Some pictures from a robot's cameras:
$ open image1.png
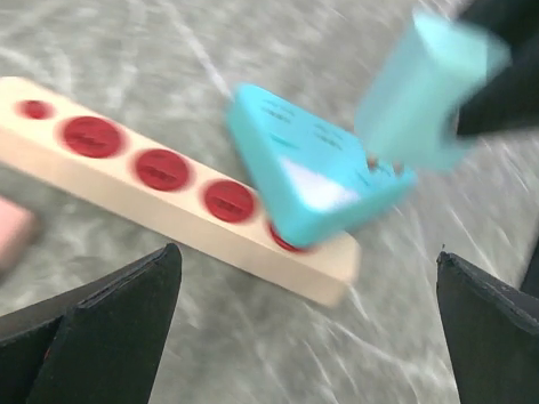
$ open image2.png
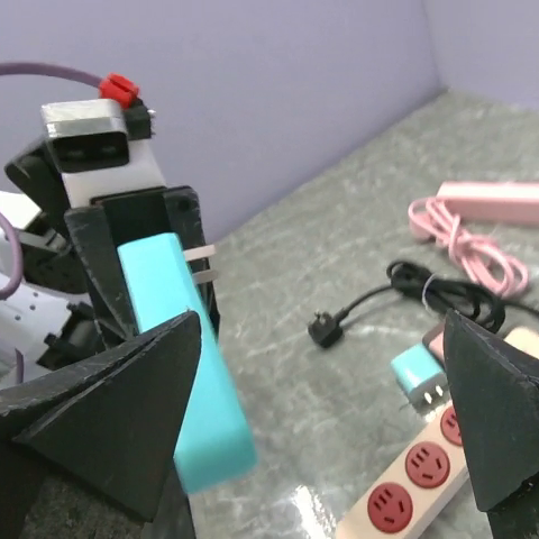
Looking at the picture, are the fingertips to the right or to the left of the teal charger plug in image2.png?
left
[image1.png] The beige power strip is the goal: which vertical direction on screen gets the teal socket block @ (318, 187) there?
up
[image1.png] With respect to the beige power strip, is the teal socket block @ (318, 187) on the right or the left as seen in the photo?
right
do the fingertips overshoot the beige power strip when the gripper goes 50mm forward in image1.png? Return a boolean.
False
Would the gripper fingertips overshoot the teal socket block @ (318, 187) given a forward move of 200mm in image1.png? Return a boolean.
True
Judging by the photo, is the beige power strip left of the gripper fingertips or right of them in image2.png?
right
